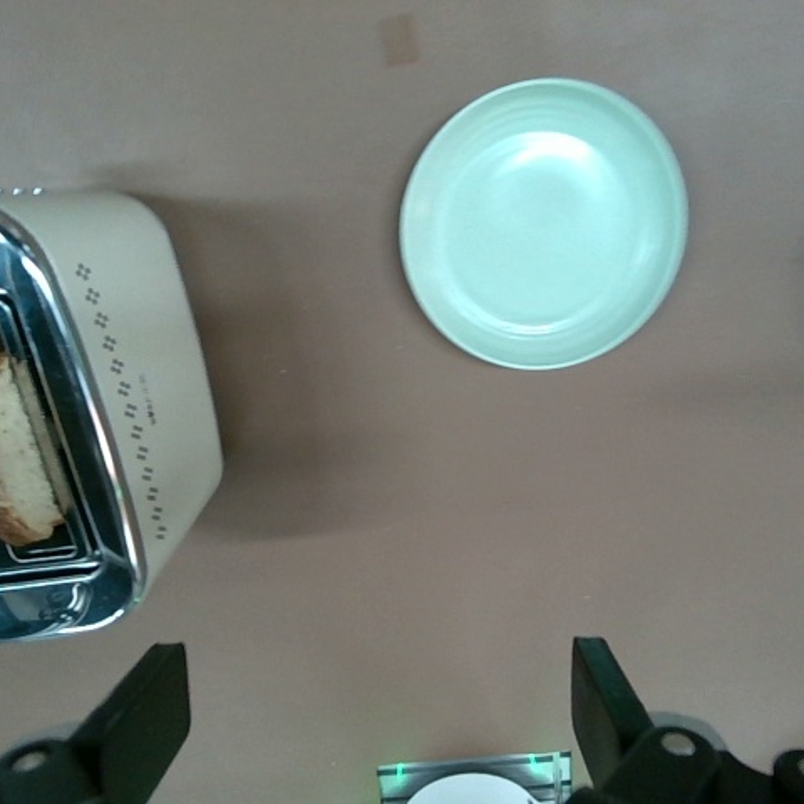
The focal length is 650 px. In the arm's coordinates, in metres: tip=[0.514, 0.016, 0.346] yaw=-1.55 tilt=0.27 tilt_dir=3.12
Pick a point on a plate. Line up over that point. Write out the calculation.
Plate: at (545, 221)
Where the gripper would land: (416, 327)
Error right in the picture ≈ 0.096 m
Error up in the picture ≈ 0.077 m
Picture right, in the arm's axes = (cos(yaw), sin(yaw)) = (cos(-1.55), sin(-1.55)) = (0.021, -1.000)
Picture up, in the arm's axes = (-sin(yaw), cos(yaw)) = (1.000, 0.021)
Move = error right * picture right + error up * picture up = 0.096 * (0.021, -1.000) + 0.077 * (1.000, 0.021) = (0.079, -0.094) m
Goal = tip + move = (0.514, 0.016) + (0.079, -0.094) = (0.593, -0.078) m
Length of the move = sqrt(0.079^2 + (-0.094)^2) = 0.123 m
Lined up before moving (within 0.02 m)? 0.123 >= 0.02, so no
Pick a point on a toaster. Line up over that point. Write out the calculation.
Toaster: at (61, 280)
Where the gripper would land: (416, 327)
Error right in the picture ≈ -0.171 m
Error up in the picture ≈ 0.067 m
Picture right, in the arm's axes = (cos(yaw), sin(yaw)) = (cos(-1.55), sin(-1.55)) = (0.021, -1.000)
Picture up, in the arm's axes = (-sin(yaw), cos(yaw)) = (1.000, 0.021)
Move = error right * picture right + error up * picture up = -0.171 * (0.021, -1.000) + 0.067 * (1.000, 0.021) = (0.063, 0.172) m
Goal = tip + move = (0.514, 0.016) + (0.063, 0.172) = (0.577, 0.188) m
Length of the move = sqrt(0.063^2 + 0.172^2) = 0.183 m
Lined up before moving (within 0.02 m)? 0.183 >= 0.02, so no
